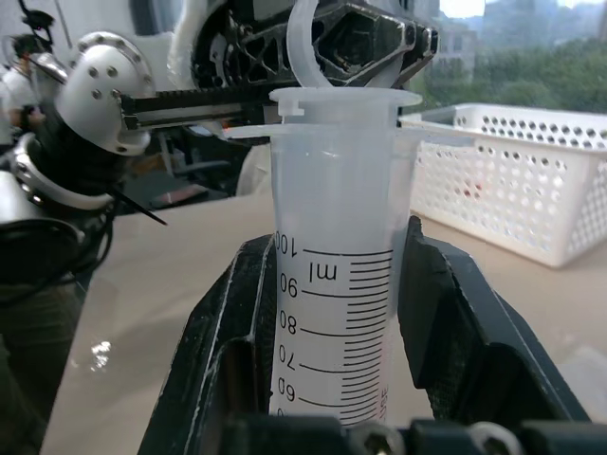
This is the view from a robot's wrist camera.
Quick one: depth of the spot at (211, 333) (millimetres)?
Depth: 62 mm.

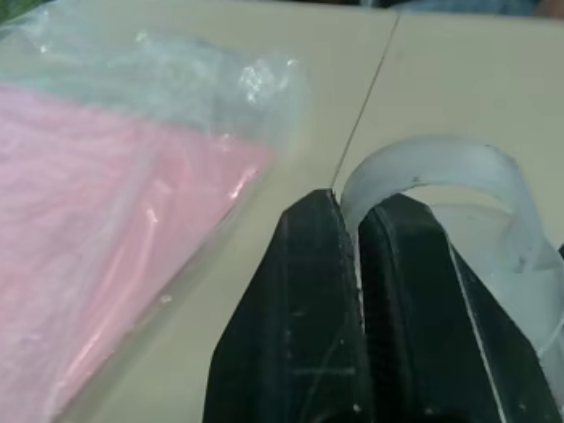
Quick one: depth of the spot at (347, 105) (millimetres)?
Depth: 474 mm.

